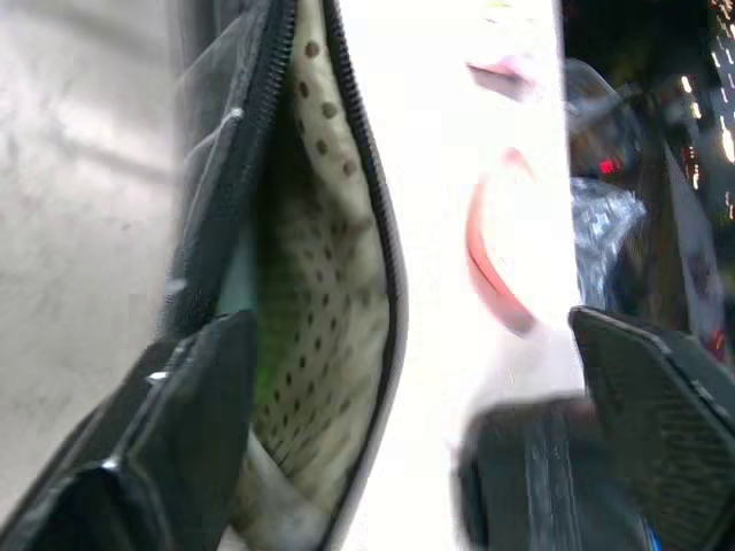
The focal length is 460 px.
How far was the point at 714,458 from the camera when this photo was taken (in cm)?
6.1

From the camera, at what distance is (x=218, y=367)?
76 millimetres

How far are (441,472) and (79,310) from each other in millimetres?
275

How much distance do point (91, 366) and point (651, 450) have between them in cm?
19.0

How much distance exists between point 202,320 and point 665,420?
0.251ft

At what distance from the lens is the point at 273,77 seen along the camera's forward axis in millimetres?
96

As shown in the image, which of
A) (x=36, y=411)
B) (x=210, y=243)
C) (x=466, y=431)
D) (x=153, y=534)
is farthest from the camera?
(x=466, y=431)

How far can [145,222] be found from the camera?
209 millimetres

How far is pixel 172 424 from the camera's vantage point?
0.201 ft

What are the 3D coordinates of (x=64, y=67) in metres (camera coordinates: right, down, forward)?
(-0.124, -0.088, 0.193)

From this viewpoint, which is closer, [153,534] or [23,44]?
[153,534]

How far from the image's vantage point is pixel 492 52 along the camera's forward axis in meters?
0.445

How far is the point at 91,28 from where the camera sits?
0.203m

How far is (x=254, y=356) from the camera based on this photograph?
96 mm

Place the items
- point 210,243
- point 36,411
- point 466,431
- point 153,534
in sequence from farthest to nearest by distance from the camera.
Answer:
point 466,431 → point 36,411 → point 210,243 → point 153,534

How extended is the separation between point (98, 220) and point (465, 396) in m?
0.307

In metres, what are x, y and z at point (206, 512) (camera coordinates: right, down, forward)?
(-0.023, 0.035, 0.069)

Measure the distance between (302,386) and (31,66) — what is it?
174 mm

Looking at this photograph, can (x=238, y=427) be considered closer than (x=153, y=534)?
No

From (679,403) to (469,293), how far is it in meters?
0.356

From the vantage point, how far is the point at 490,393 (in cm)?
41.9

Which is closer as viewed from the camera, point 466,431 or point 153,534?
point 153,534

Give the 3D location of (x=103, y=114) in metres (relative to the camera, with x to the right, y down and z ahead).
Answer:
(-0.113, -0.072, 0.203)
